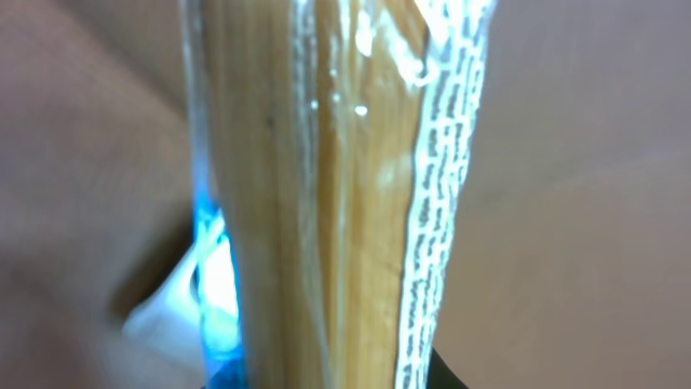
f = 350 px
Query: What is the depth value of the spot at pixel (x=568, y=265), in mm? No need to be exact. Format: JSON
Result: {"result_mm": 291}
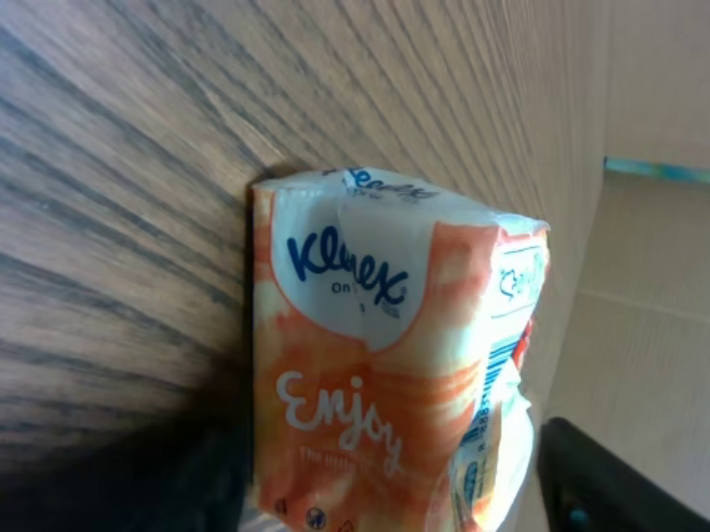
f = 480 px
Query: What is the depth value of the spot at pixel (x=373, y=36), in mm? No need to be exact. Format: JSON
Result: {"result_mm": 116}
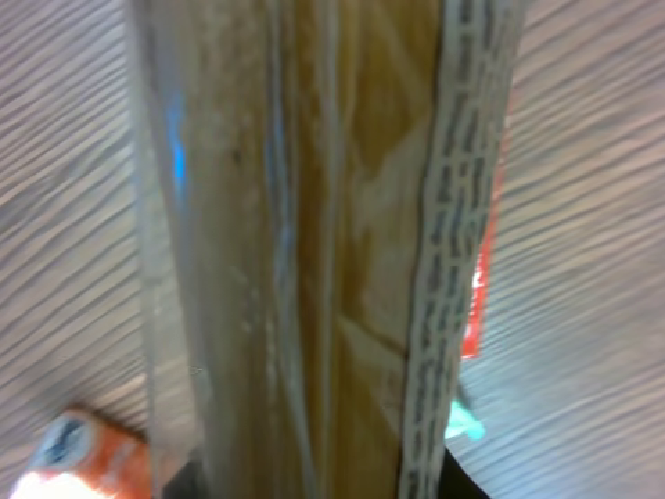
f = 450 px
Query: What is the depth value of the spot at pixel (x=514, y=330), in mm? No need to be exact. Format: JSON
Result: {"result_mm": 267}
